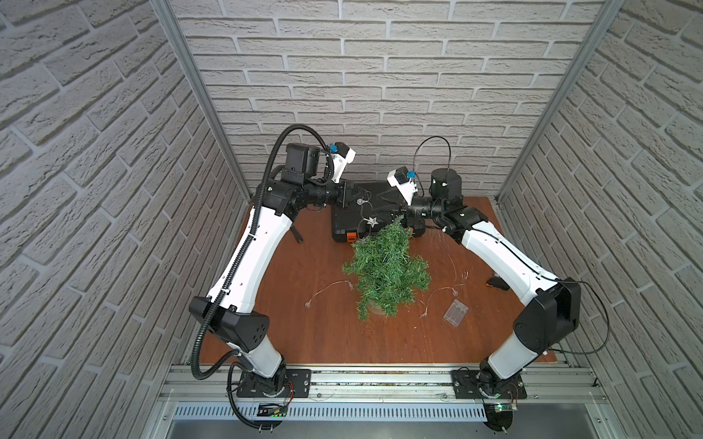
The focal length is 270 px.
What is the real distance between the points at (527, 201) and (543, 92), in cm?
40.3
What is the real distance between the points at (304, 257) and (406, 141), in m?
0.611
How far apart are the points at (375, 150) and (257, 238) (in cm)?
75.0
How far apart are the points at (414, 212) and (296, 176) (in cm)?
30.5
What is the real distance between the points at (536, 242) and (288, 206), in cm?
97.4
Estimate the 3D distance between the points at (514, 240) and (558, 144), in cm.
41.5
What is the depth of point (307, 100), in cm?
92.4
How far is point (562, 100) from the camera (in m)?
0.886
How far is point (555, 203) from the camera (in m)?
0.920
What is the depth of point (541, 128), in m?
0.968
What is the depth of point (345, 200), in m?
0.594
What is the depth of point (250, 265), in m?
0.446
